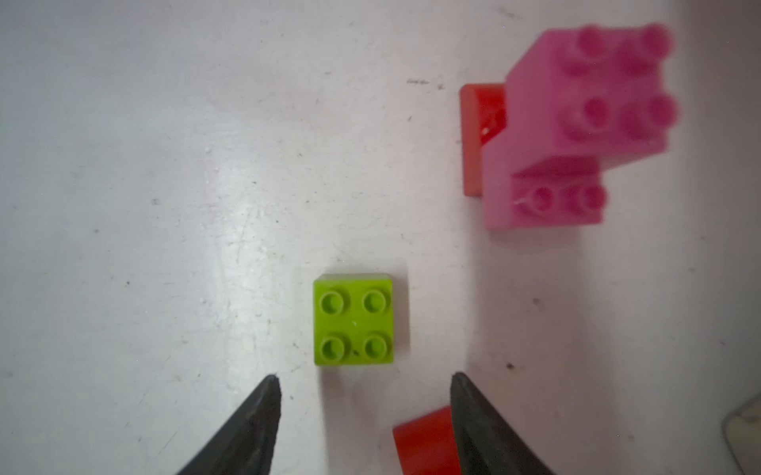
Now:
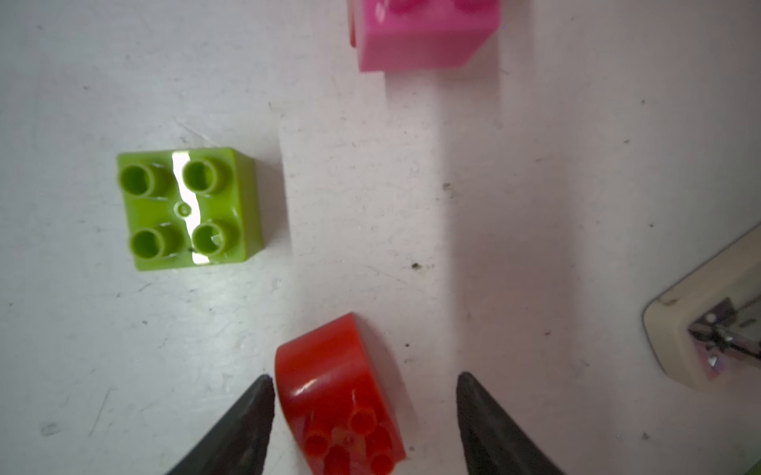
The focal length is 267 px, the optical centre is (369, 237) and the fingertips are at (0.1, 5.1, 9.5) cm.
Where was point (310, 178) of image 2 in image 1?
[427, 290]
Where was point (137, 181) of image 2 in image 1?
[328, 302]
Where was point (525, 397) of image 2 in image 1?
out of view
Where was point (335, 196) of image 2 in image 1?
[446, 305]
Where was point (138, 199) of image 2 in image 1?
[331, 317]
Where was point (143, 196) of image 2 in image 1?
[334, 315]
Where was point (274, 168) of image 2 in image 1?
[401, 281]
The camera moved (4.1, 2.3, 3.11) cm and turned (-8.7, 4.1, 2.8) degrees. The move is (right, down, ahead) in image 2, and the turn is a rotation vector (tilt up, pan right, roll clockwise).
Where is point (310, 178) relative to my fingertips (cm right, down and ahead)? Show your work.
Same point in image 1: (427, 290)
Lens distortion: small
Without the rotation = (427, 290) rotated by (8.7, -4.1, -2.8) degrees = (408, 246)
Disparity in x = 408 - 310 = 98 px
Pixels from centre = 408 - 369 = 39 px
Depth = (focal length · move right - pixels from centre · move ahead) / disparity = (267 · 4.1 - 39 · 3.11) / 98 = (1094.7 - 121.29) / 98 = 973.41 / 98 = 9.9 cm
Right of the camera ≈ -2.2 cm
Down from the camera ≈ -2.0 cm
Offset = (right, down, depth) - fingertips = (-2.2, -2.0, 9.9) - (0.1, 5.1, 9.5) = (-2.3, -7.1, 0.4) cm
If I closed now, would that point be between the fingertips? no
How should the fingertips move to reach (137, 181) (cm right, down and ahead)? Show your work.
Same point in image 1: (328, 302)
Lens distortion: small
Without the rotation = (328, 302) rotated by (8.7, -4.1, -2.8) degrees = (312, 263)
Disparity in x = 312 - 137 = 175 px
Pixels from centre = 312 - 369 = -57 px
Depth = (focal length · move right - pixels from centre · move ahead) / disparity = (267 · 4.1 - (-57) · 3.11) / 175 = (1094.7 - (-177.27)) / 175 = 1271.97 / 175 = 7.3 cm
Right of the camera = (x - centre x) · depth / focal length = (137 - 369) · 7.3 / 267 = -6.3 cm
Down from the camera = (y - centre y) · depth / focal length = (181 - 237) · 7.3 / 267 = -1.5 cm
Offset = (right, down, depth) - fingertips = (-6.3, -1.5, 7.3) - (0.1, 5.1, 9.5) = (-6.4, -6.6, -2.2) cm
If I closed now, would that point be between the fingertips? no
